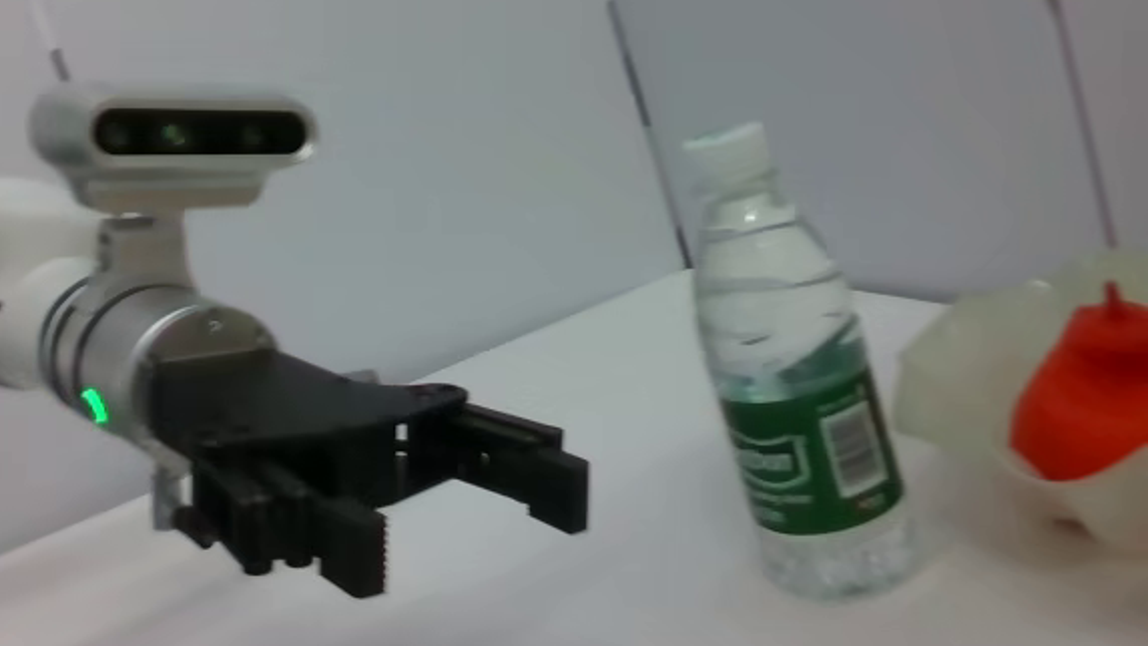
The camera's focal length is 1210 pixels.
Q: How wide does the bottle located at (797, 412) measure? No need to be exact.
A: 2 inches
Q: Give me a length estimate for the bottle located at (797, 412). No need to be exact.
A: 7 inches
